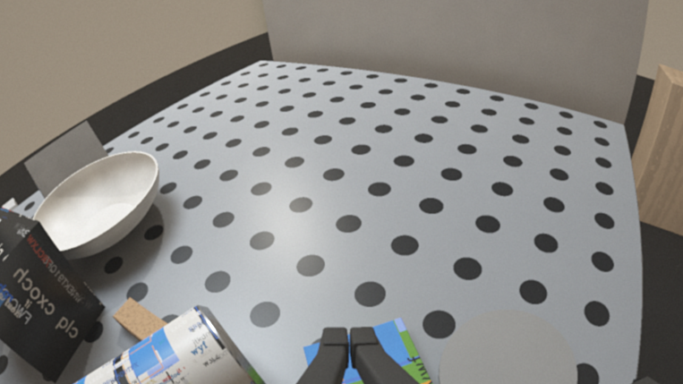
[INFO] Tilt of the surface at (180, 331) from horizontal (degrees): 12
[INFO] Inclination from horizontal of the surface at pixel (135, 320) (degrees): 0
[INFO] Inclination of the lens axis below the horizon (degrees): 38
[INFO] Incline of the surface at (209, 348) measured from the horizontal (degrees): 20
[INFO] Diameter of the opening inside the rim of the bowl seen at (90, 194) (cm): 16.2
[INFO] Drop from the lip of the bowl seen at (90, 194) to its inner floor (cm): 4.2
